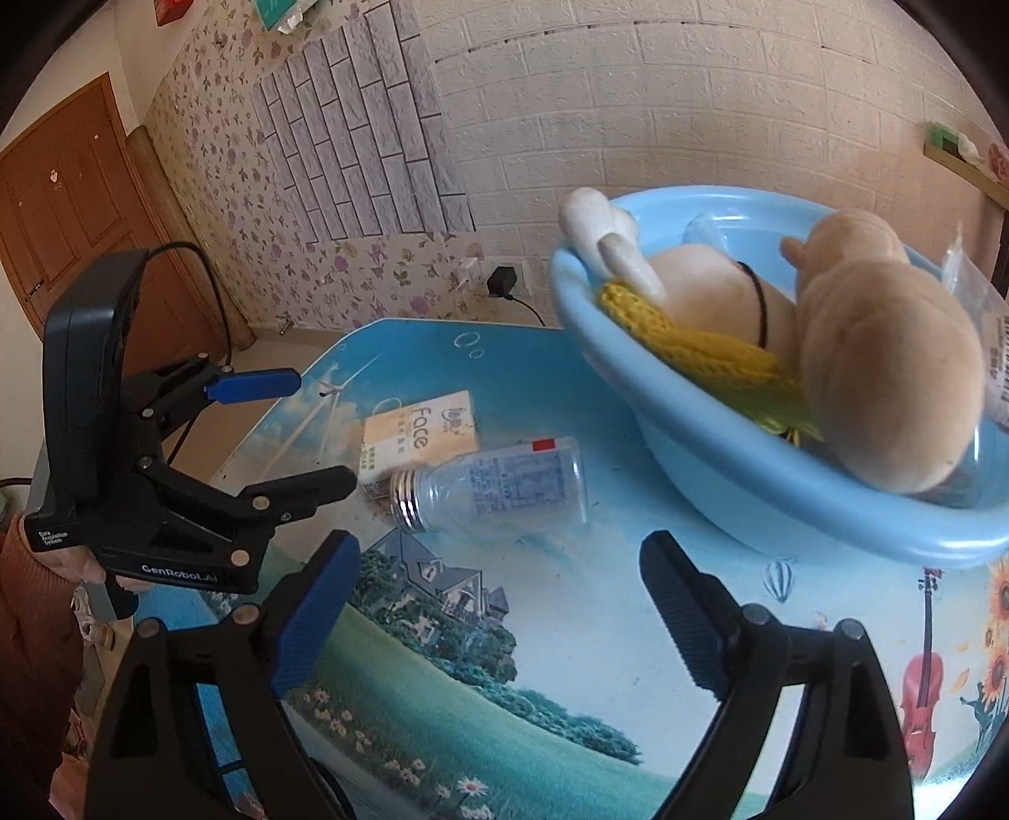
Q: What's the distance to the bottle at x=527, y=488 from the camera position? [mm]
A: 148
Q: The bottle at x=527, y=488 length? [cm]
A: 7.9
